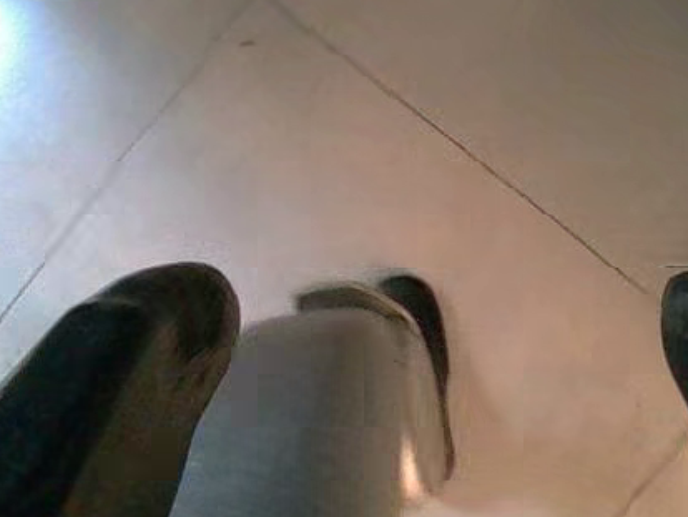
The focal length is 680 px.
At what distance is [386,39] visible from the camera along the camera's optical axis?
24.69 inches

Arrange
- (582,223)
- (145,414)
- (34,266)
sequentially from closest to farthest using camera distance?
(145,414) < (582,223) < (34,266)

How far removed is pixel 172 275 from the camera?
9.1 cm

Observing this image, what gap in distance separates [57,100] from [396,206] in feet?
1.174

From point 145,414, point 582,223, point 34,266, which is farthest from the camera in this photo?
point 34,266

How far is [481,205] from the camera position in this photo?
24.28 inches

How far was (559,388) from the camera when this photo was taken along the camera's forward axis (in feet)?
2.006

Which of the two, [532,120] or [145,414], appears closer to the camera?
[145,414]

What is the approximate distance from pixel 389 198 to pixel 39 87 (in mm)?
373

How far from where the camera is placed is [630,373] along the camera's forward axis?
23.44 inches

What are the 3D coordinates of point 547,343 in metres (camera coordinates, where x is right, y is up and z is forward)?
(0.189, -0.079, 0.611)

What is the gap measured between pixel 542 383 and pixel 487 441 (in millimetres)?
75

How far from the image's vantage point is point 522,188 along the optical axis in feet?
1.997

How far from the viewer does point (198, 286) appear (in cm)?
9.3

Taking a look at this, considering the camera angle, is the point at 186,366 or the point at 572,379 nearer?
the point at 186,366

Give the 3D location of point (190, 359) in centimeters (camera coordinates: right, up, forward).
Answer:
(-1.9, -1.3, 8.9)

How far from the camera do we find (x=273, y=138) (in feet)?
2.139

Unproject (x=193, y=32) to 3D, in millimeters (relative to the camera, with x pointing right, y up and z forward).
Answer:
(-145, 221, 667)

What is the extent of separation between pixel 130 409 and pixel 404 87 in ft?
1.925

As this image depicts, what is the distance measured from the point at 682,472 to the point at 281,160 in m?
0.471

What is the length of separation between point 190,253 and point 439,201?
247mm

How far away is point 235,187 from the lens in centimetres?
66.2

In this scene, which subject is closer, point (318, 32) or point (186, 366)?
point (186, 366)
